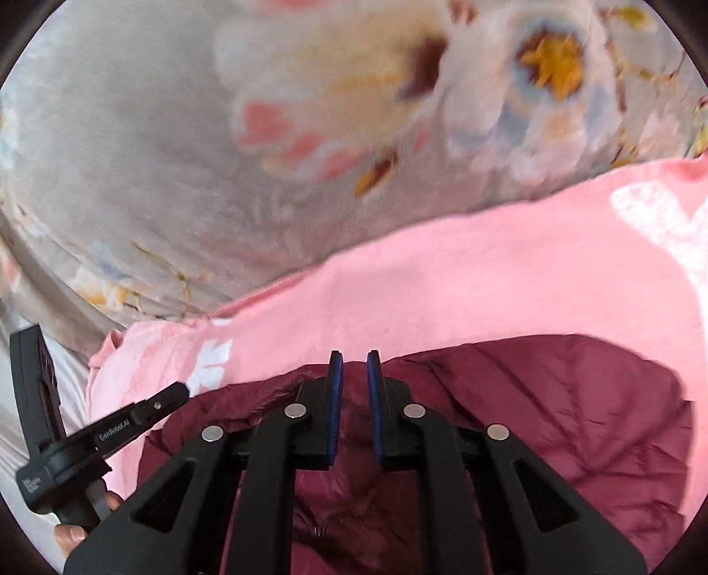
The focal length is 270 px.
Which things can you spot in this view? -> I can see a black gripper, a maroon quilted item, pink fabric with white patches, grey floral cloth, a black device and part of a person's hand.
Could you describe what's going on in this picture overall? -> A black two-fingered gripper reaches toward a puffy maroon item lying on pink fabric. Behind them is greyish cloth printed with large, soft-coloured flowers. At the lower left, a person's fingers can be seen by a black device.
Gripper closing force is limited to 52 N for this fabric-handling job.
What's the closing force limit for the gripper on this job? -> 52 N
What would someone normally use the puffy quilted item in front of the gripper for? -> It looks like a padded garment, which is normally worn to keep warm.
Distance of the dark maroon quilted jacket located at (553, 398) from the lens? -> About 0.107 meters
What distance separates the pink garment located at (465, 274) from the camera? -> About 0.211 meters
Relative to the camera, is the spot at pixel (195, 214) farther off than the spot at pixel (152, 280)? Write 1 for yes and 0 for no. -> 0
